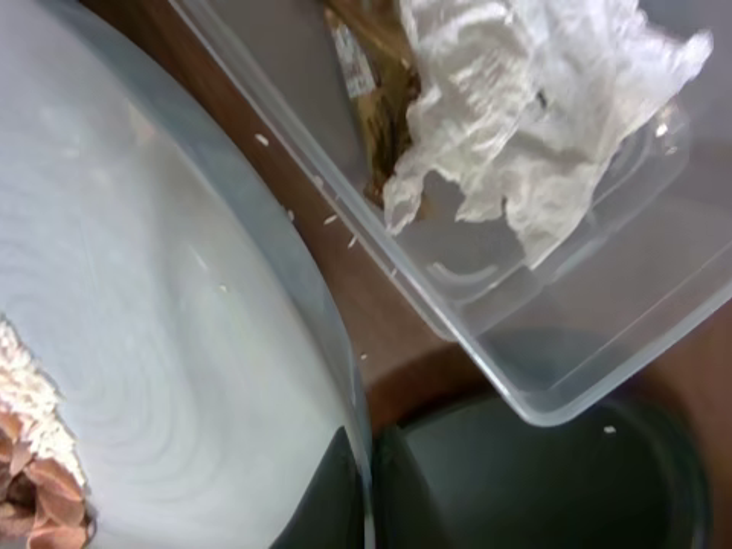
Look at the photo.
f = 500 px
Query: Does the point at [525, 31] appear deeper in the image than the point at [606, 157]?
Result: no
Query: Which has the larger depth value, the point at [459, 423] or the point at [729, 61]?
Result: the point at [459, 423]
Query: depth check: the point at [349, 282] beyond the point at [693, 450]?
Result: no
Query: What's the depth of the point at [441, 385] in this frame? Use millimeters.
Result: roughly 316 mm
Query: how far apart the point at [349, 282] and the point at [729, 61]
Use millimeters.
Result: roughly 215 mm
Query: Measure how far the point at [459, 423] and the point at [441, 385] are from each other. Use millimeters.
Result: roughly 29 mm
